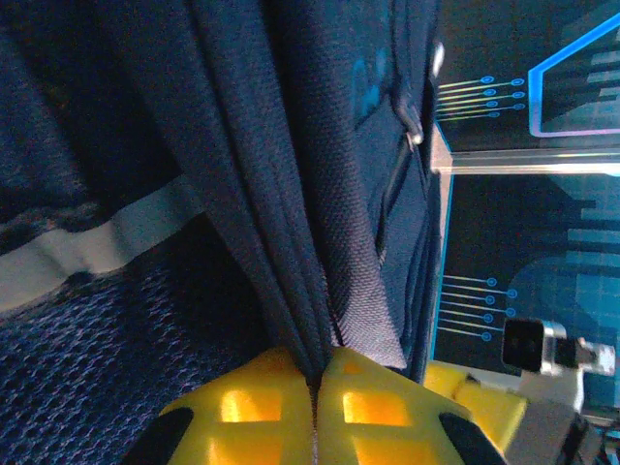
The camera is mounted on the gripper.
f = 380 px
**What is the direct line distance between the surface at column 491, row 333 and the surface at column 559, row 124?**
about 16.1 inches

**Between the surface at column 458, row 142 and the surface at column 604, row 112, what's the distance?**
about 9.6 inches

**the surface at column 585, row 424 or the surface at column 443, row 166 nearer to camera**
the surface at column 585, row 424

**Give me the depth of the surface at column 597, row 333.**
about 26.4 inches

**What's the front-to-back distance from the surface at column 559, row 124 to the surface at column 491, row 333, relative to the camera?**
about 4.3 inches

**Range to the surface at column 604, row 112?**
about 23.3 inches

**Along the viewing direction, how far away is the surface at column 458, row 142?**
about 30.5 inches

